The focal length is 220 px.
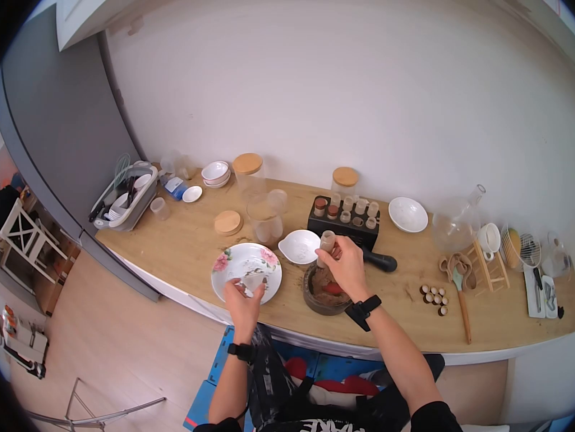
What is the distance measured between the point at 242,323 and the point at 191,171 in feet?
2.412

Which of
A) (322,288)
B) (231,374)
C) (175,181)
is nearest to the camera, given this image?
(231,374)

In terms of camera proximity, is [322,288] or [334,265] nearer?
[334,265]

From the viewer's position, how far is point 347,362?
90.9cm

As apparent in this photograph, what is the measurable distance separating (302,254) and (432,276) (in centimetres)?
42.2

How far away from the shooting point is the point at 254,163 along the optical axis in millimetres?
709

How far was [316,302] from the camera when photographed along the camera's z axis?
47.5 cm

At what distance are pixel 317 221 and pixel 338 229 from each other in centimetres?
6.7

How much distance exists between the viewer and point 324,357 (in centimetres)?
94.3

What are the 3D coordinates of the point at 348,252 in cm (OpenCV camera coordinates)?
(11.4, 6.8, 40.2)

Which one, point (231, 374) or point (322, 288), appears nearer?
point (231, 374)

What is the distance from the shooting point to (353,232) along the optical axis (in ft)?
2.013

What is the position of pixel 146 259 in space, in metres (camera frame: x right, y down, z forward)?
(-0.505, 0.151, 0.660)

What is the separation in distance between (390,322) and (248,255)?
0.437 meters

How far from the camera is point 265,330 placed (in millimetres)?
613

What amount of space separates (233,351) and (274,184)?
0.615 meters

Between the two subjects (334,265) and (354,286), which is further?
(334,265)

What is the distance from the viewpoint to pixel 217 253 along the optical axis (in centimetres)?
67.3

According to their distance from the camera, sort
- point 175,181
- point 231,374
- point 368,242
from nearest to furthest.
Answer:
point 231,374 → point 368,242 → point 175,181

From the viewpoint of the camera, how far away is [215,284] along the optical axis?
23.22 inches

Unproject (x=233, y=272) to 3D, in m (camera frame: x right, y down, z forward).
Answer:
(-0.163, 0.166, 0.628)

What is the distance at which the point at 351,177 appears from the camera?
2.224 feet

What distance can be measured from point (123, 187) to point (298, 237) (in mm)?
881
